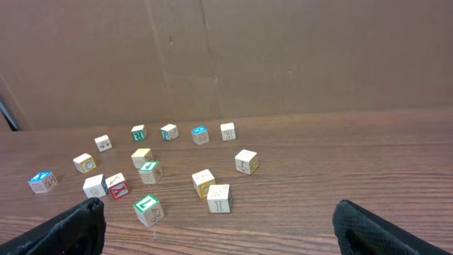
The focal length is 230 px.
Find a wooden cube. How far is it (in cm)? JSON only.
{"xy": [146, 206], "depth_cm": 33.2}
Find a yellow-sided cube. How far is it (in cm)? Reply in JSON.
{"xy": [203, 179], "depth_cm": 36.9}
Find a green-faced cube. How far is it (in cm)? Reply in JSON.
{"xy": [150, 171], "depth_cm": 41.7}
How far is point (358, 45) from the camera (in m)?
0.512
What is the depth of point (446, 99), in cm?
52.3
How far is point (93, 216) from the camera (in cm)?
8.5
